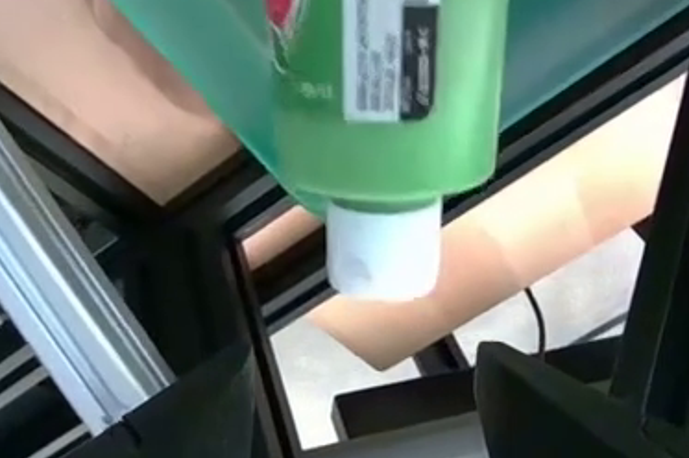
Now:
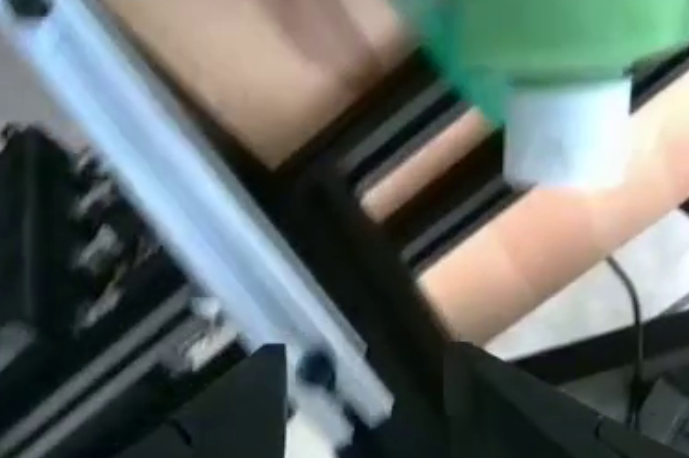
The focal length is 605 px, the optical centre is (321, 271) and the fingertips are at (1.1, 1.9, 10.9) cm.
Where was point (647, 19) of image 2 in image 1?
[417, 178]
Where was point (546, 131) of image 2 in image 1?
[350, 244]
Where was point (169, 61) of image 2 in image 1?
[38, 109]
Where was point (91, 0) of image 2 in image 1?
out of view
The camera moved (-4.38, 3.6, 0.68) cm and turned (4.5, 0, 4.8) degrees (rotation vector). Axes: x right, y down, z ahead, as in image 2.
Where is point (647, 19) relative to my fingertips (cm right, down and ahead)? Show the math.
Match in image 1: (417, 178)
Lens distortion: small
With the camera's turn undone = (417, 178) rotated by (-4.5, 0, -4.8) degrees = (410, 218)
Parallax in x = 410 - 647 = -237 px
Pixels from centre = 410 - 321 = 89 px
Depth = (focal length * move right - pixels from centre * move ahead) / parallax = (605 * (-4.38) - 89 * 0.68) / (-237) = (-2649.9 - 60.52) / (-237) = -2710.42 / (-237) = 11.4 cm
Right of the camera = (x - centre x) * depth / focal length = (647 - 321) * 11.4 / 605 = 6.1 cm
Down from the camera = (y - centre y) * depth / focal length = (19 - 271) * 11.4 / 605 = -4.7 cm
From the fingertips = (right, down, depth) - fingertips = (6.1, -4.7, 11.4) - (1.1, 1.9, 10.9) = (5.0, -6.6, 0.5) cm
Between the fingers? no
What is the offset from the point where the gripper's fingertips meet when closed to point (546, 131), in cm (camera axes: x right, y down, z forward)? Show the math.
Match in image 1: (350, 244)
Lens distortion: small
With the camera's turn undone = (350, 244) rotated by (-4.5, 0, -4.8) degrees = (350, 289)
Parallax in x = 350 - 546 = -196 px
Pixels from centre = 350 - 321 = 29 px
Depth = (focal length * move right - pixels from centre * move ahead) / parallax = (605 * (-4.38) - 29 * 0.68) / (-196) = (-2649.9 - 19.72) / (-196) = -2669.62 / (-196) = 13.6 cm
Right of the camera = (x - centre x) * depth / focal length = (546 - 321) * 13.6 / 605 = 5.1 cm
Down from the camera = (y - centre y) * depth / focal length = (131 - 271) * 13.6 / 605 = -3.1 cm
From the fingertips = (right, down, depth) - fingertips = (5.1, -3.1, 13.6) - (1.1, 1.9, 10.9) = (4.0, -5.0, 2.7) cm
Between the fingers? no
